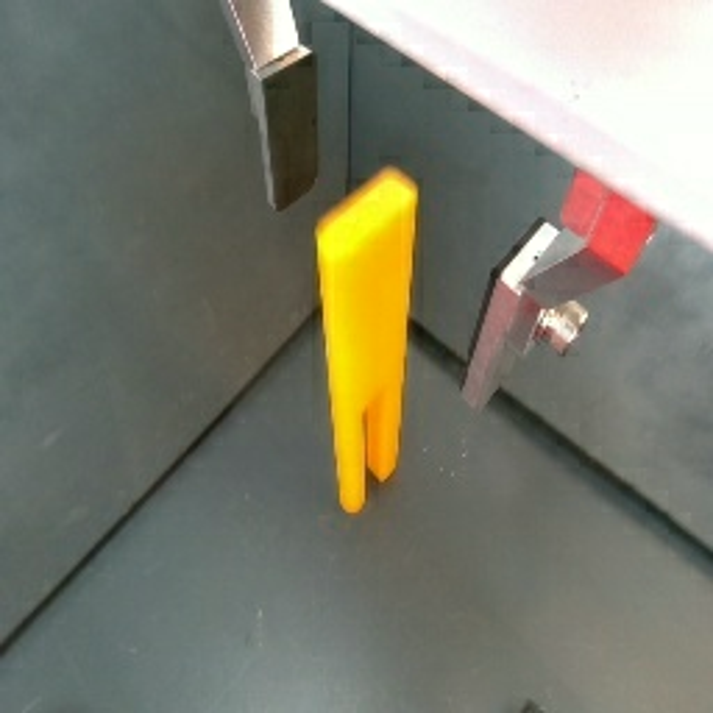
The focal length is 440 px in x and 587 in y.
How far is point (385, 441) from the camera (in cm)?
23.7
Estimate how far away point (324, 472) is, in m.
0.270
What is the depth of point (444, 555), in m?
0.243
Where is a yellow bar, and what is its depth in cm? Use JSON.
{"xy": [366, 246], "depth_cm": 14.5}
